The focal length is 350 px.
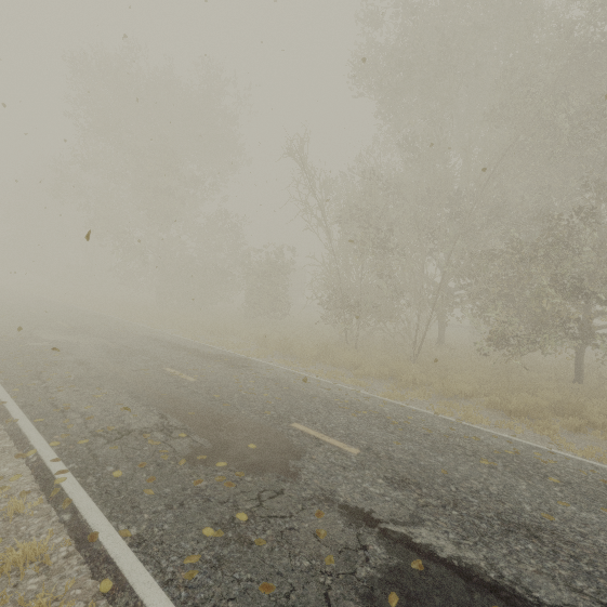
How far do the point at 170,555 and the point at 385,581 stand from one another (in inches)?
84.9

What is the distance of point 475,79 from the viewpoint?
17.8 metres

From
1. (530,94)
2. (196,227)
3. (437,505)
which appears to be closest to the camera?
(437,505)

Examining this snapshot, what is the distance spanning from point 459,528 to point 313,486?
1857mm

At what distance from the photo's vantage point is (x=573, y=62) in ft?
39.5

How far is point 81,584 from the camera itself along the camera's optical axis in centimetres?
309

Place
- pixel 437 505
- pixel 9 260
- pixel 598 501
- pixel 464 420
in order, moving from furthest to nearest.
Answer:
pixel 9 260, pixel 464 420, pixel 598 501, pixel 437 505

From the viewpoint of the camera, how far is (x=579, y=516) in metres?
4.57

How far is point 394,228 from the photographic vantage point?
16.9 m

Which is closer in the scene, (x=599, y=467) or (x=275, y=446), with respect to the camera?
(x=275, y=446)

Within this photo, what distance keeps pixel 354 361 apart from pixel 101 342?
371 inches

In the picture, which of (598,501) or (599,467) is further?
(599,467)

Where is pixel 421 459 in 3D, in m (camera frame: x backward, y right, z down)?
(-5.78, 1.99, 2.66)

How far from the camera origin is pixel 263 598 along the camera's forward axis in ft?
9.75

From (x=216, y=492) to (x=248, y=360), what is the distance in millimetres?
7936

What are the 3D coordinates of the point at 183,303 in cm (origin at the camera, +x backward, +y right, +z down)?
(-3017, -1054, 9)

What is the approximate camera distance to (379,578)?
3.27 metres

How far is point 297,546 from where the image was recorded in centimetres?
359

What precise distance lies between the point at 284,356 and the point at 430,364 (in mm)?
5953

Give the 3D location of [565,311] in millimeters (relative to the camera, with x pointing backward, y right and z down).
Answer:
(-11001, 8210, 276)

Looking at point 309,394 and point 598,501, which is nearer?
point 598,501

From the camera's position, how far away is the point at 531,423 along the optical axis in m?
8.71

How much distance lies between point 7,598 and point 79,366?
24.6ft
